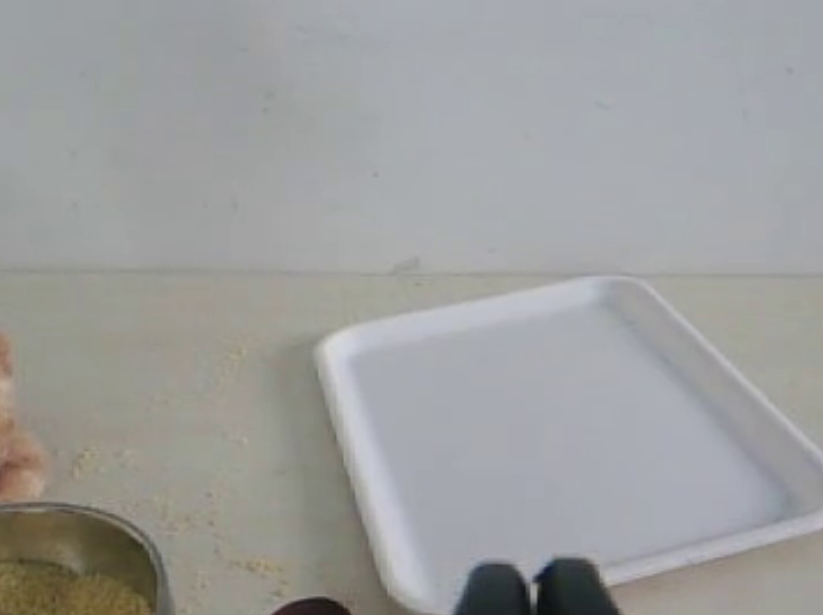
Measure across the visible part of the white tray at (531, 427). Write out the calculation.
True size ≈ 19.6 cm
Edge pixels: (353, 481), (764, 397)
Size in the image = √((764 - 353)² + (481 - 397)²) = 419 px
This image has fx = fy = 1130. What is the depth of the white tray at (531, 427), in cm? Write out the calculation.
Depth = focal length × true size / size in the image = 1130 × 19.6 / 419 = 52.9 cm
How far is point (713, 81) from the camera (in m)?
0.628
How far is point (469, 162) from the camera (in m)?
0.675
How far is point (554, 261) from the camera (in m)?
0.703
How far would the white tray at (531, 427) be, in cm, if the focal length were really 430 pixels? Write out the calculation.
Depth = focal length × true size / size in the image = 430 × 19.6 / 419 = 20.1 cm
